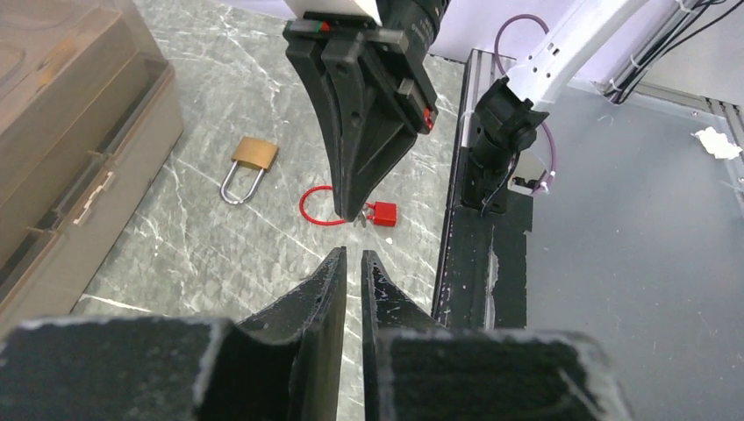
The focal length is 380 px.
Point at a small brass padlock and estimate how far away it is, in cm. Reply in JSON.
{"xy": [254, 155], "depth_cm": 56.2}
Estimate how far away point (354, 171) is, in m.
0.25
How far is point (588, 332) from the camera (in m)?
0.50
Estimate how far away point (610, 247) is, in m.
0.57
